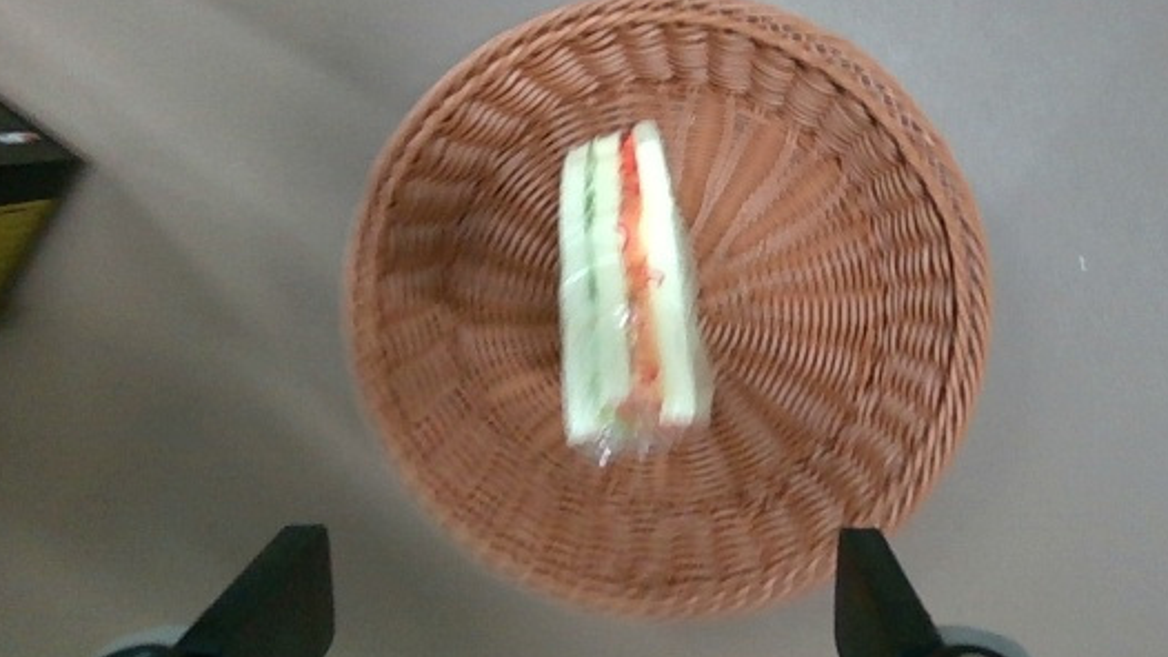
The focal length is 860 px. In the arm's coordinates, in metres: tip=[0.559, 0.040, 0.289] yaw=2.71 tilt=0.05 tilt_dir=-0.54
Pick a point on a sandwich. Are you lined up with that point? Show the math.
Sandwich: pixel (633, 289)
Where the gripper would land: (644, 322)
Offset right in the image ≈ -0.005 m
Offset up in the image ≈ 0.011 m
Image right, in the arm's axes = (cos(yaw), sin(yaw)) = (cos(2.71), sin(2.71)) = (-0.908, 0.418)
Image up, in the arm's axes = (-sin(yaw), cos(yaw)) = (-0.418, -0.908)
Move = offset right × image right + offset up × image up = -0.005 × (-0.908, 0.418) + 0.011 × (-0.418, -0.908) = (0.000, -0.012) m
Target = tip + move = (0.559, 0.040) + (0.000, -0.012) = (0.559, 0.028) m
Length of the move = √(0.000² + (-0.012)²) = 0.012 m
Lined up (within 0.02 m)? 0.012 < 0.02, so yes
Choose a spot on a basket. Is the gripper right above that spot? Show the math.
Basket: pixel (895, 385)
Where the gripper would land: (644, 322)
Offset right in the image ≈ 0.118 m
Offset up in the image ≈ -0.047 m
Image right, in the arm's axes = (cos(yaw), sin(yaw)) = (cos(2.71), sin(2.71)) = (-0.908, 0.418)
Image up, in the arm's axes = (-sin(yaw), cos(yaw)) = (-0.418, -0.908)
Move = offset right × image right + offset up × image up = 0.118 × (-0.908, 0.418) + (-0.047) × (-0.418, -0.908) = (-0.087, 0.092) m
Target = tip + move = (0.559, 0.040) + (-0.087, 0.092) = (0.472, 0.132) m
Length of the move = √((-0.087)² + 0.092²) = 0.127 m
Lined up (within 0.02 m)? 0.127 ≥ 0.02, so no
